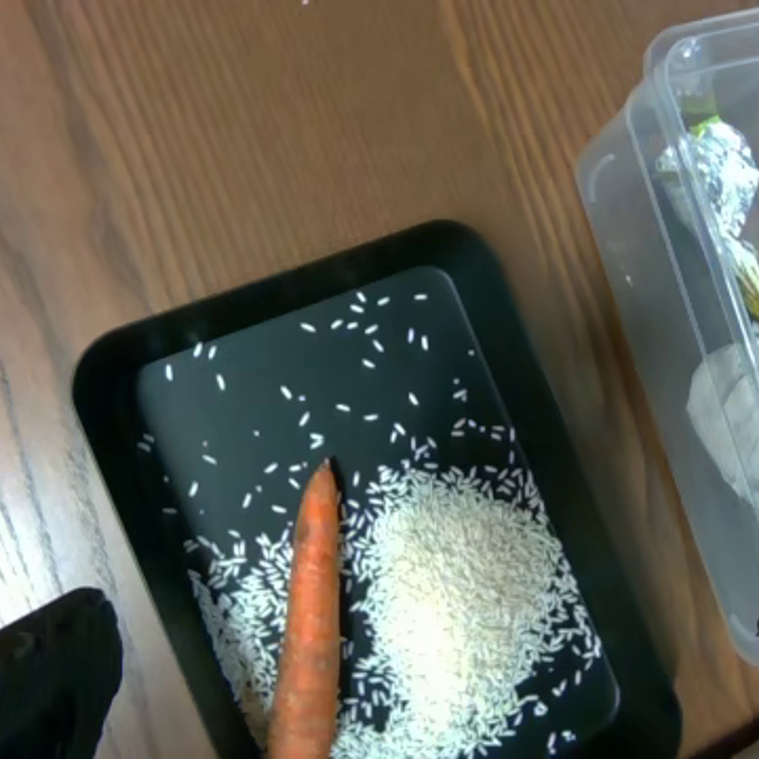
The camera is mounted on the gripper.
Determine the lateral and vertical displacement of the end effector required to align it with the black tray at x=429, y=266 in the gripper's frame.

0.4 cm left, then 2.6 cm down

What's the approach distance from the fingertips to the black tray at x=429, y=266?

~25.7 cm

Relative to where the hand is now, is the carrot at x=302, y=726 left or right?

Left

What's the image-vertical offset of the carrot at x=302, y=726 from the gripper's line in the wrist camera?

18.0 cm down

